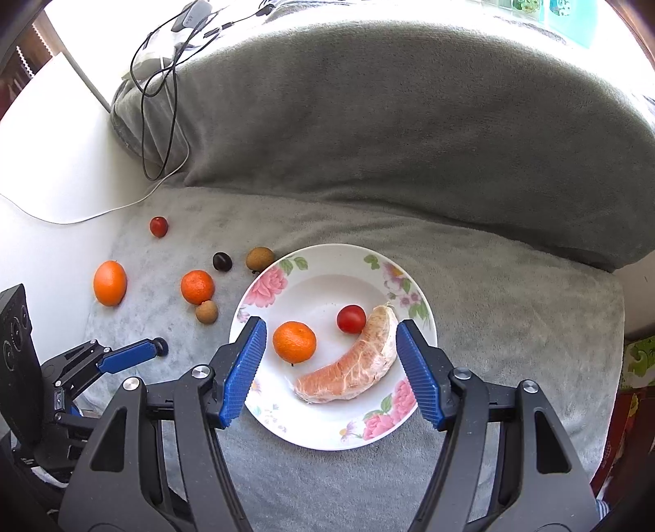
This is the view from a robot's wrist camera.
1. Would the red tomato at <158, 224> sit on the left once the photo is rotated through 180 degrees?
(A) yes
(B) no
B
2. Suppose the picture is reflected across a vertical line. Would the red tomato at <158, 224> then sit to the right or left of the cherry tomato at <351, 318>?
(A) right
(B) left
A
3. Is it correct to say that the cherry tomato at <351, 318> sits farther from the camera than the red tomato at <158, 224>?
(A) yes
(B) no
B
4. Towing the red tomato at <158, 224> and the cherry tomato at <351, 318> away from the lens together, is the cherry tomato at <351, 318> the trailing one?
(A) no
(B) yes
B
